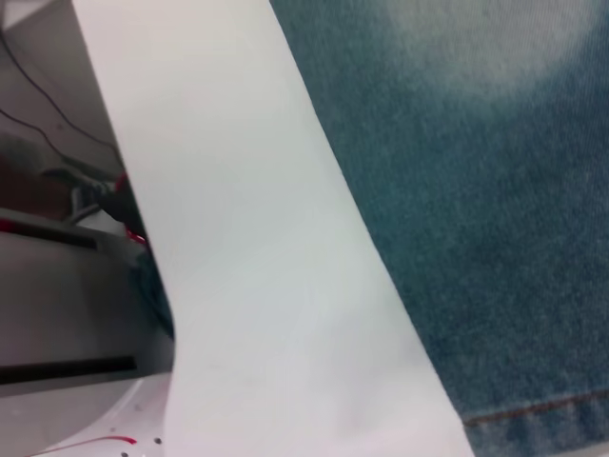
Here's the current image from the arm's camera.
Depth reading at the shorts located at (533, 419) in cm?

19.7 cm

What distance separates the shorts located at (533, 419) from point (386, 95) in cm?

12.9 cm

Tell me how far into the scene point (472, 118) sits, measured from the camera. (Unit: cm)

21.5 cm

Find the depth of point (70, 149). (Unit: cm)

65.5 cm

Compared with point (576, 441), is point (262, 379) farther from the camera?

yes

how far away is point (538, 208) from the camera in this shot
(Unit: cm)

20.3 cm

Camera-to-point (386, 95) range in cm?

22.7 cm

